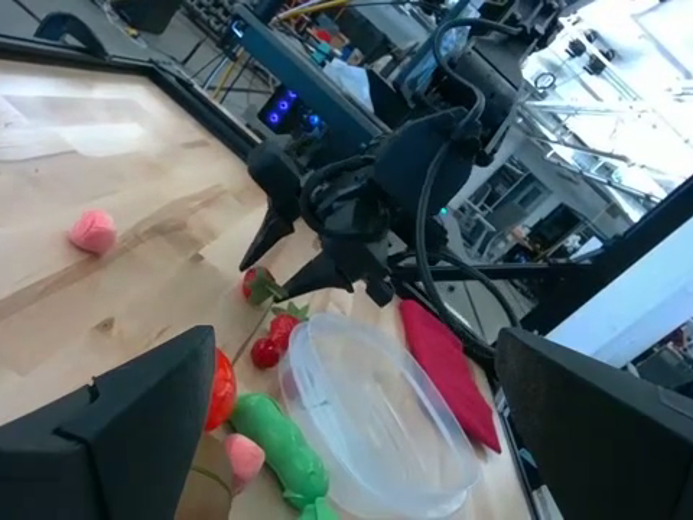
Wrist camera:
Along the viewing direction, how far away is pixel (x=253, y=497)? 30.1cm
Along the viewing direction, how far away is pixel (x=175, y=390)? 8.0cm
Along the viewing direction, how far away is the tupperware @ (x=377, y=412)? 46.9cm
Along the viewing direction, how far away is pixel (x=13, y=302)? 28.2cm
Along the viewing direction, how far away is pixel (x=244, y=409)? 32.3cm
Along the viewing direction, how far away is pixel (x=74, y=322)? 30.3cm
I want to know how far pixel (x=654, y=114) is from the camera. 464.8cm
